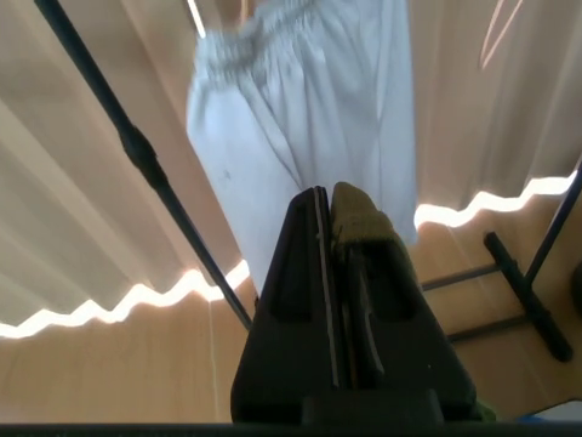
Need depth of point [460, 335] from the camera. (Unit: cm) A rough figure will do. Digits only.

105

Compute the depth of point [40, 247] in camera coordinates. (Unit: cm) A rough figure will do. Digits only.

109

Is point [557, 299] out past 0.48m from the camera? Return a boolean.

true

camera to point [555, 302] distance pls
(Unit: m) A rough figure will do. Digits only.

1.07

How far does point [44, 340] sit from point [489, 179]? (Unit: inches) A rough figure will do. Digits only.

61

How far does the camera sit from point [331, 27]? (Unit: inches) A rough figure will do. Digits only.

16

